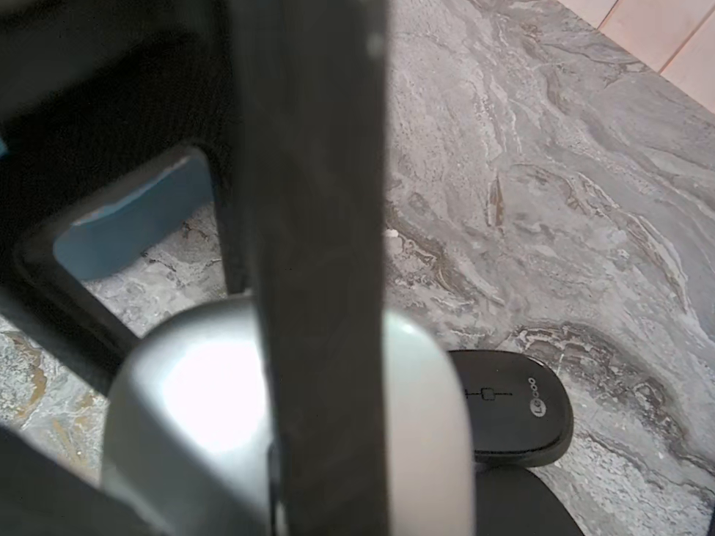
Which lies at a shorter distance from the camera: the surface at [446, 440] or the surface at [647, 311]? The surface at [446, 440].
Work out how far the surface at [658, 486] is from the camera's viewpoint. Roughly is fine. 30 cm.
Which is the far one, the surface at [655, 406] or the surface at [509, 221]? The surface at [509, 221].
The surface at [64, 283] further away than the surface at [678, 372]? No.
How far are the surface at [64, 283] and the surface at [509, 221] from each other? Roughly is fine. 35 cm.
